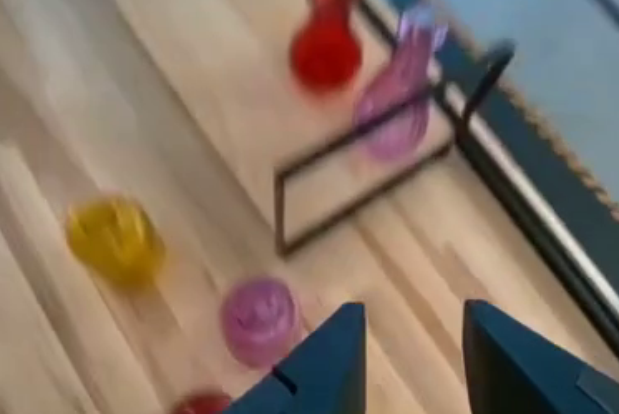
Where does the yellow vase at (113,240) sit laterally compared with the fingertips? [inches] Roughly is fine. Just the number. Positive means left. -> +8
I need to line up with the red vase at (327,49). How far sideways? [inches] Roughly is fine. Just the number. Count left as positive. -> +2
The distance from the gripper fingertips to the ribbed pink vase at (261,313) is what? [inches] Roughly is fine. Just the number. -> 11
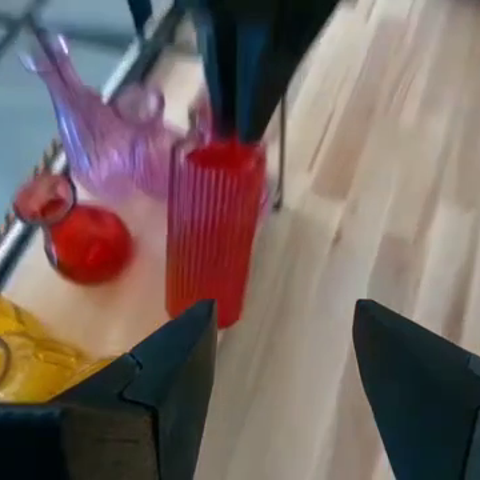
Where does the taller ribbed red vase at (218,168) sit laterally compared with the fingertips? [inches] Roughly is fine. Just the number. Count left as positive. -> +1
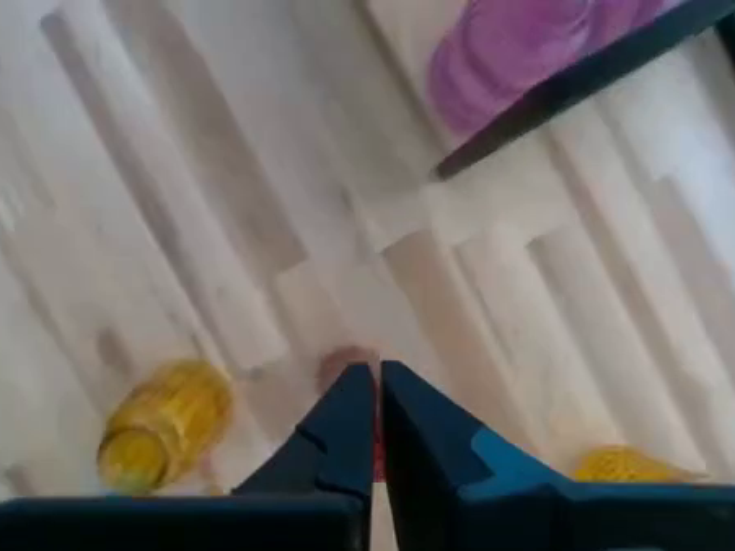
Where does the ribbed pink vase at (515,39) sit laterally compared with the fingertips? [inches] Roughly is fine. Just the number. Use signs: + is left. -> -3
